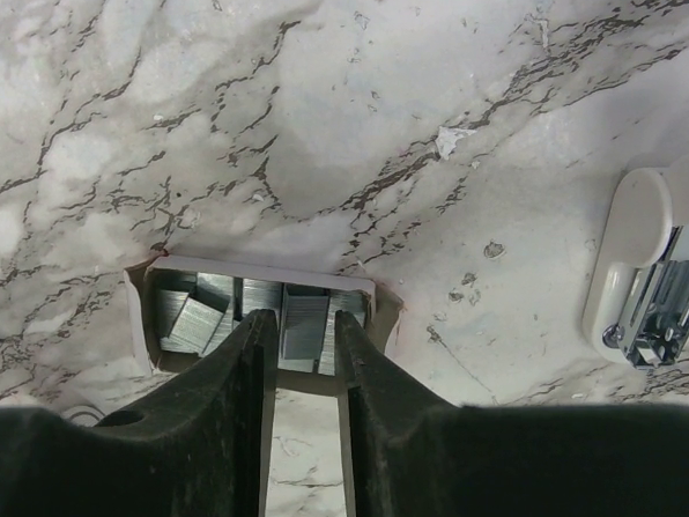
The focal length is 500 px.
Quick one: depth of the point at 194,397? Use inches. 3.3
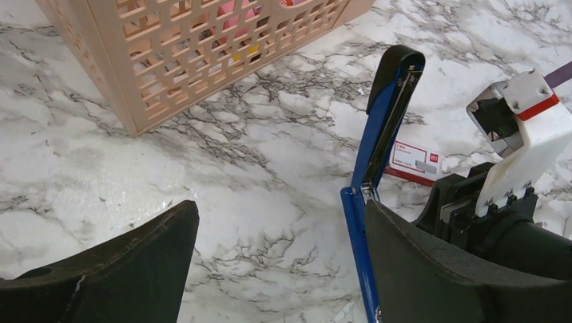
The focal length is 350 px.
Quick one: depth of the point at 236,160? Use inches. 13.4
